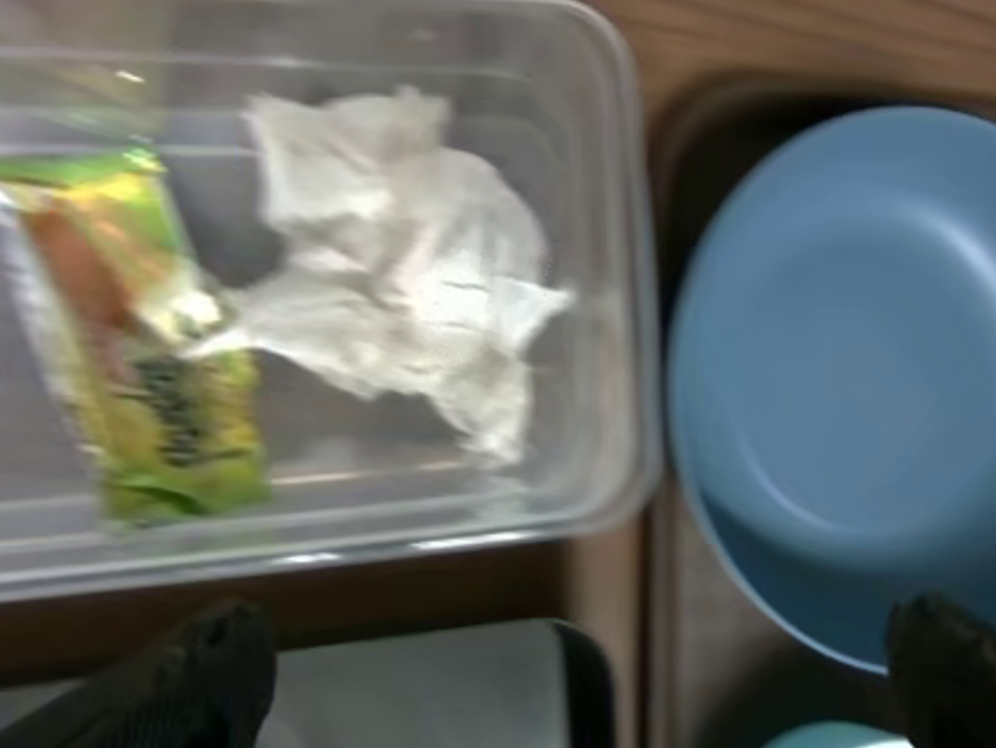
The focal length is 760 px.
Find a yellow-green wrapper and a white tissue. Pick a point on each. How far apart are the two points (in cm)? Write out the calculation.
Yellow-green wrapper: pixel (121, 312), depth ≈ 21.2 cm
White tissue: pixel (407, 305), depth ≈ 23.9 cm
Offset in the image plane ≈ 7.5 cm
Depth offset = 23.9 - 21.2 = 2.7 cm
Distance = √(offset in the image plane² + depth offset²) = √(7.5² + 2.7²) = 8.0 cm
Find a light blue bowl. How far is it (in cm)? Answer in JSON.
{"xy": [911, 368], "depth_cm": 31.8}
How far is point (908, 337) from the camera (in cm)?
31.8
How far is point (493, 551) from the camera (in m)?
0.28
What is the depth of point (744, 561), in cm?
26.8
